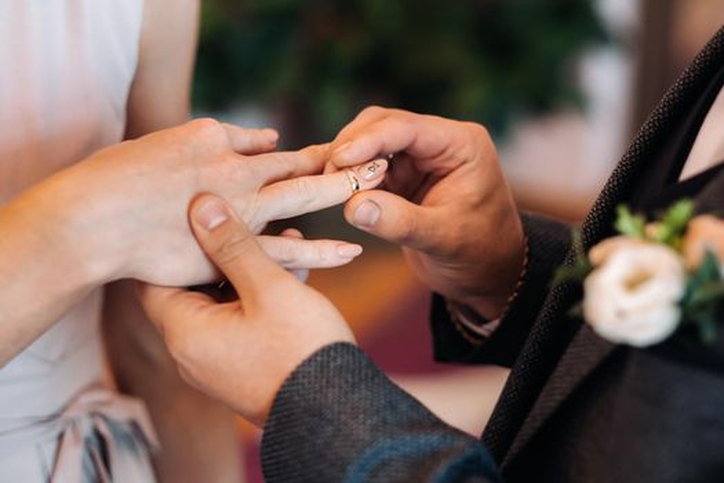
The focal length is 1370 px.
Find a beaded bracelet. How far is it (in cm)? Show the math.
Position in the image: (479, 323)
Endpoints: (461, 334), (527, 238)
Size in the image = sqrt((527 - 461)^2 + (334 - 238)^2) = 116 px
Actual size ≈ 6.2 cm
Distance = focal length * actual size / size in the image = 1370 * 6.2 / 116 = 73.2 cm
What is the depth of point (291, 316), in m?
0.55
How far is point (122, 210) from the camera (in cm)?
58.9
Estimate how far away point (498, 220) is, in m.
0.70
